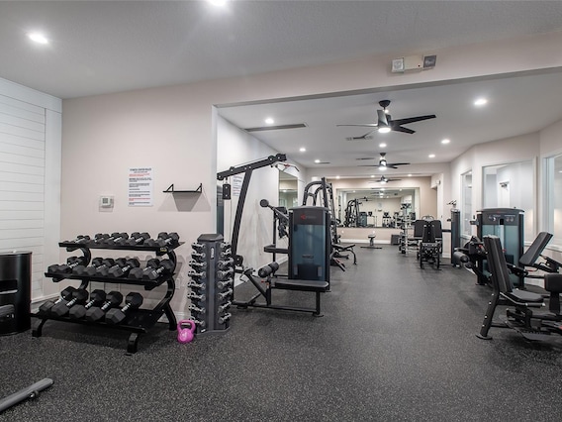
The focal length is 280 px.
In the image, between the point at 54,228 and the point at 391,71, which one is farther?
the point at 54,228

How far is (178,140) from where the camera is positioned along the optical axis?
3.25m

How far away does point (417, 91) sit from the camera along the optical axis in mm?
3247

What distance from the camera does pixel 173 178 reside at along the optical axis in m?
3.26

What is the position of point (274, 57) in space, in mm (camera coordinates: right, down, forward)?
(-56, -1446, 2664)

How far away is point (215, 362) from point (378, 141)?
4942 mm

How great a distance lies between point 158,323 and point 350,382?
2203 millimetres

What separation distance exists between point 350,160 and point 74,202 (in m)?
6.48

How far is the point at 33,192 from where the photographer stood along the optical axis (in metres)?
3.51

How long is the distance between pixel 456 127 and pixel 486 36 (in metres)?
2.76

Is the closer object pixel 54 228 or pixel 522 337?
pixel 522 337

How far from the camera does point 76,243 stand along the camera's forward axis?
306cm

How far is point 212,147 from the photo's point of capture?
3152 mm

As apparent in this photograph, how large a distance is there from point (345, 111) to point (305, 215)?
160cm

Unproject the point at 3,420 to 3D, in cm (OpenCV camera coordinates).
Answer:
(-162, 123, 172)

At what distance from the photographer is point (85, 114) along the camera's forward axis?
12.0ft

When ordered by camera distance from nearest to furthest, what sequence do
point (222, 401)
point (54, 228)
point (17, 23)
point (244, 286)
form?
point (222, 401), point (17, 23), point (54, 228), point (244, 286)

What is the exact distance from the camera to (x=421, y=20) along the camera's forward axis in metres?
2.08

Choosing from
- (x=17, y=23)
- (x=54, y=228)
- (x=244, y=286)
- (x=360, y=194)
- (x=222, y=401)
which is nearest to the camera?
(x=222, y=401)

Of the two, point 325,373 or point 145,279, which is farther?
point 145,279

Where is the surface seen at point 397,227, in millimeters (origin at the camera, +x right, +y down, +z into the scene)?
(4716, 663, 11154)

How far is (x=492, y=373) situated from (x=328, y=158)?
244 inches

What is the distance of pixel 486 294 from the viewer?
4082 millimetres
